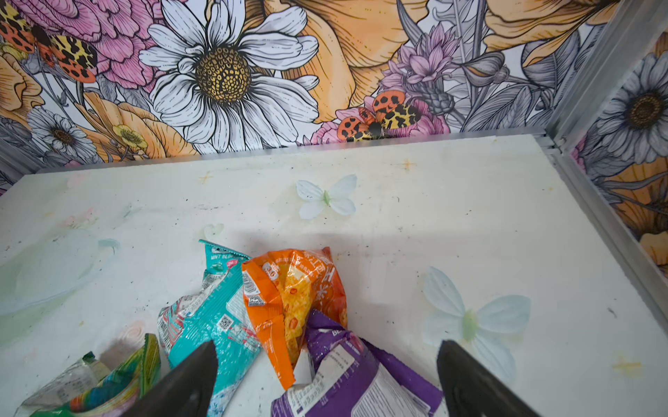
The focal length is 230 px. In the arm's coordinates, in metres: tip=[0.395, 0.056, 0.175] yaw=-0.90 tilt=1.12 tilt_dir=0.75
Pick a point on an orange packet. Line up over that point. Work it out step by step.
Orange packet: at (291, 278)
Where the gripper would land: (348, 380)
Error right in the picture ≈ -0.054 m
Error up in the picture ≈ 0.082 m
Picture right, in the arm's axes = (cos(yaw), sin(yaw)) = (cos(-0.90), sin(-0.90)) = (0.622, -0.783)
Picture up, in the arm's axes = (-sin(yaw), cos(yaw)) = (0.783, 0.622)
Move = error right × picture right + error up × picture up = -0.054 × (0.622, -0.783) + 0.082 × (0.783, 0.622) = (0.031, 0.093) m
New position = tip + move = (0.395, 0.056) + (0.031, 0.093) = (0.426, 0.149) m
Length of the move = √(0.031² + 0.093²) = 0.098 m
Lined up before the move (within 0.02 m)? 0.098 ≥ 0.02, so no
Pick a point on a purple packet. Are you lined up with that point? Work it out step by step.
Purple packet: at (363, 383)
Where the gripper would land: (348, 380)
Error right in the picture ≈ 0.010 m
Error up in the picture ≈ -0.002 m
Picture right, in the arm's axes = (cos(yaw), sin(yaw)) = (cos(-0.90), sin(-0.90)) = (0.622, -0.783)
Picture up, in the arm's axes = (-sin(yaw), cos(yaw)) = (0.783, 0.622)
Move = error right × picture right + error up × picture up = 0.010 × (0.622, -0.783) + (-0.002) × (0.783, 0.622) = (0.005, -0.009) m
New position = tip + move = (0.395, 0.056) + (0.005, -0.009) = (0.400, 0.047) m
Length of the move = √(0.005² + (-0.009)²) = 0.010 m
Lined up (within 0.02 m)? 0.010 < 0.02, so yes
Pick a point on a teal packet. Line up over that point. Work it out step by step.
Teal packet: at (207, 316)
Where the gripper would land: (348, 380)
Error right in the picture ≈ -0.136 m
Error up in the picture ≈ 0.053 m
Picture right, in the arm's axes = (cos(yaw), sin(yaw)) = (cos(-0.90), sin(-0.90)) = (0.622, -0.783)
Picture up, in the arm's axes = (-sin(yaw), cos(yaw)) = (0.783, 0.622)
Move = error right × picture right + error up × picture up = -0.136 × (0.622, -0.783) + 0.053 × (0.783, 0.622) = (-0.043, 0.139) m
New position = tip + move = (0.395, 0.056) + (-0.043, 0.139) = (0.352, 0.195) m
Length of the move = √((-0.043)² + 0.139²) = 0.145 m
Lined up before the move (within 0.02 m)? 0.145 ≥ 0.02, so no
